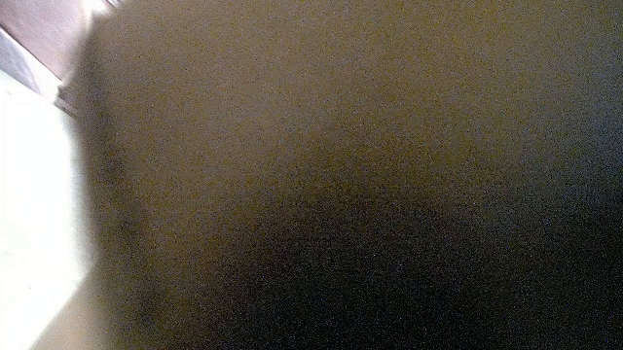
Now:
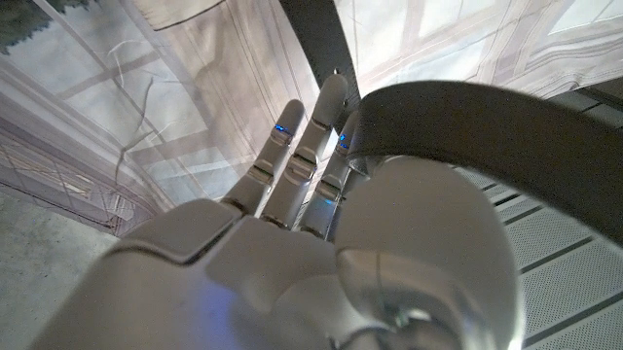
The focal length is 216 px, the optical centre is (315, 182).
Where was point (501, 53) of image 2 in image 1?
out of view
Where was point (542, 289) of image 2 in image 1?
out of view
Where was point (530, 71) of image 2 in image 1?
out of view
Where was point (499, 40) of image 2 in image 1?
out of view
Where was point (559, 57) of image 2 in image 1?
out of view
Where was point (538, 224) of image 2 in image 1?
out of view
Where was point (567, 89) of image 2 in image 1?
out of view
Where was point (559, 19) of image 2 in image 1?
out of view
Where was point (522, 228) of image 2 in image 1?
out of view
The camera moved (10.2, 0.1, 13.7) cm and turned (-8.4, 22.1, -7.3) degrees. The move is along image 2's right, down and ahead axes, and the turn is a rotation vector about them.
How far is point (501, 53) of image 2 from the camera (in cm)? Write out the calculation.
In image 1: out of view, so can't triangulate
Estimated depth ≈ 46.1 cm
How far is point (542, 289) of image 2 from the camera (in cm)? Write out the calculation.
In image 1: out of view, so can't triangulate
Estimated depth ≈ 95.0 cm
